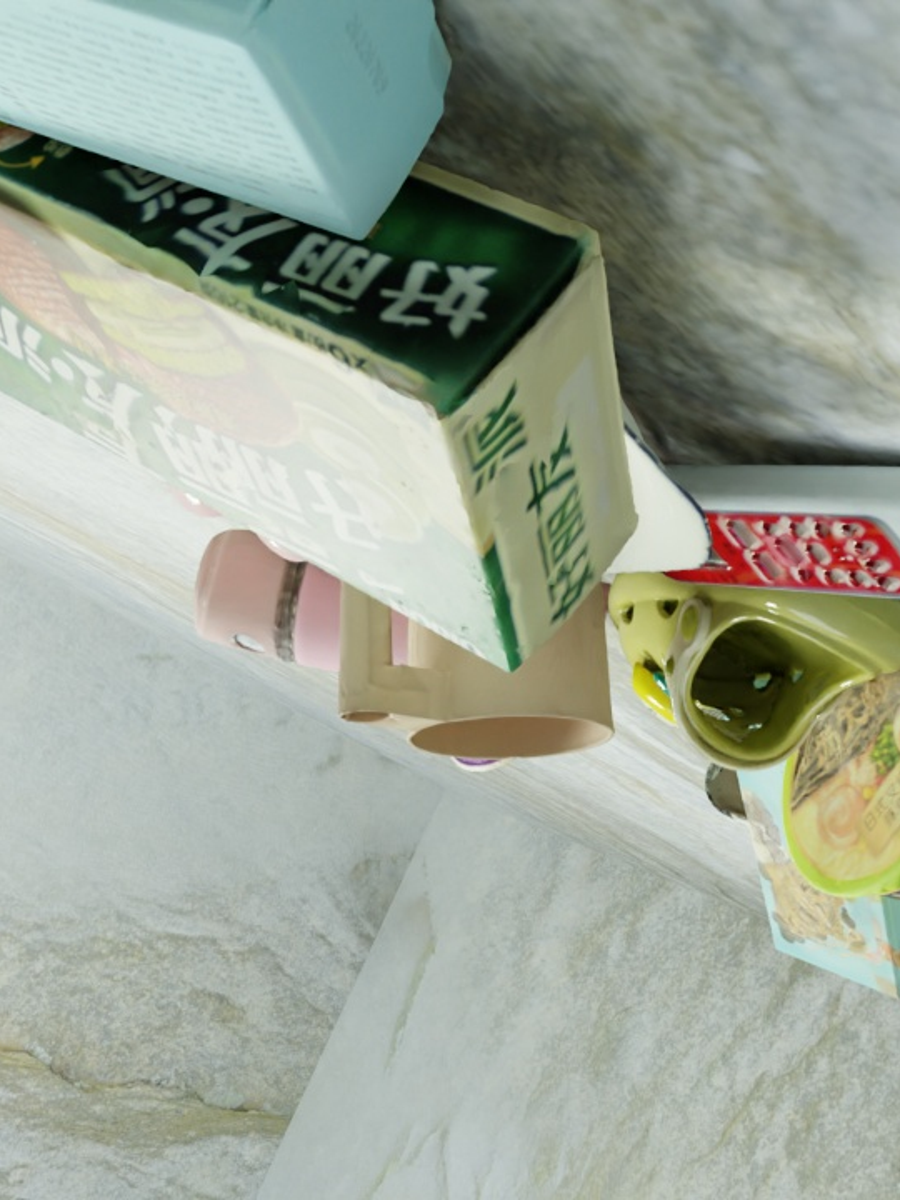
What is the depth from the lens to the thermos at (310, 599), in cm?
75.5
